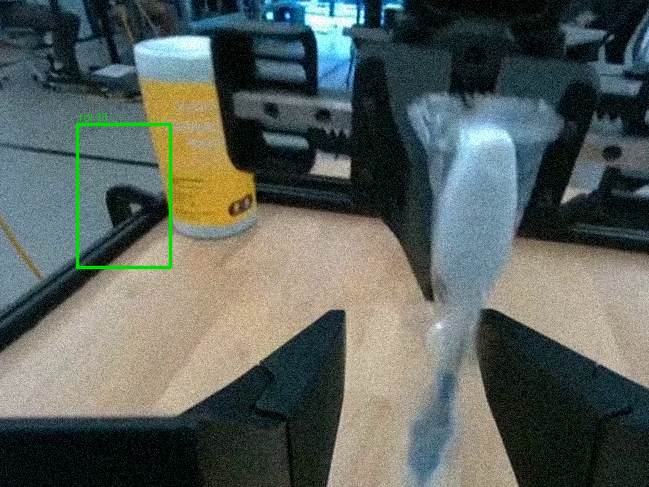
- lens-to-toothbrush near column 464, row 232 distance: 8.8cm.
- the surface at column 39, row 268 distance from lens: 197.7cm.
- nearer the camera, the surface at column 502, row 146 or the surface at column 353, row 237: The surface at column 502, row 146.
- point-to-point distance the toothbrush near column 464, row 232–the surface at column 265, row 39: 11.1cm.
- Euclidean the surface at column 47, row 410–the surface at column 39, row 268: 190.7cm.
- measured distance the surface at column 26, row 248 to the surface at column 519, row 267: 226.2cm.
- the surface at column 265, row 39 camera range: 15.8cm.
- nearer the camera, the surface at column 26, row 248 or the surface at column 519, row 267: The surface at column 519, row 267.
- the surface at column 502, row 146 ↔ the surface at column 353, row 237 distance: 46.4cm.
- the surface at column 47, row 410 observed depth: 35.0cm.
